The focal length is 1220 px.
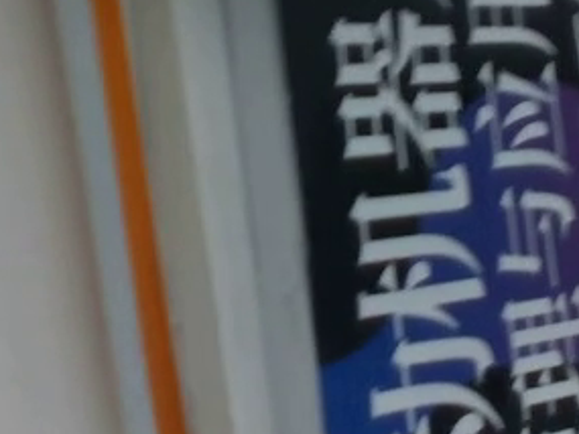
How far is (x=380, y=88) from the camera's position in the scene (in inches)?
10.03

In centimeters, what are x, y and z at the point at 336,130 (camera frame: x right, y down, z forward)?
(0.9, -1.8, 24.8)

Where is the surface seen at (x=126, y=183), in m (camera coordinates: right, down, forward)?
(-0.034, -0.007, 0.260)

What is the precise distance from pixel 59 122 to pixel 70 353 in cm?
5.4

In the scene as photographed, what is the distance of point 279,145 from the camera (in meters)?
0.243

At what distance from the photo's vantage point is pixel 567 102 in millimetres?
287

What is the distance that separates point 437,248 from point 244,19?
63mm

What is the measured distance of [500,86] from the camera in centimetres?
27.5

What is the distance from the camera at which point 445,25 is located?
267mm

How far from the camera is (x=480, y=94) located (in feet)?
0.888

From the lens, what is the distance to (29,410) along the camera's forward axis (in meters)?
0.279

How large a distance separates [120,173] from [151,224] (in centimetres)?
1.3

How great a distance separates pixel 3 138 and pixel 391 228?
0.094 metres

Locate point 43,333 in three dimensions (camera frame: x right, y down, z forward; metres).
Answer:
(-0.056, 0.027, 0.283)

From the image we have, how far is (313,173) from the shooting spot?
24.4 cm

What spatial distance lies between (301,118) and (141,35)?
0.135 ft

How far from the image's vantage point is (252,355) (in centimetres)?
24.9
